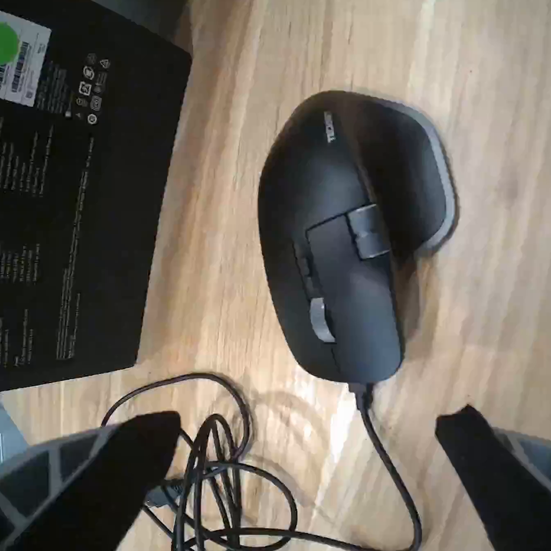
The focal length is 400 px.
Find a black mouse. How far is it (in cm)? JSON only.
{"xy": [356, 185], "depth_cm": 13.1}
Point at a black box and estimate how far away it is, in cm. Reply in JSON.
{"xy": [25, 112], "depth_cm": 16.5}
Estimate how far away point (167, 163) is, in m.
0.24
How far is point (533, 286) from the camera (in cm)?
14.1
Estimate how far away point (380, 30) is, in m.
0.17
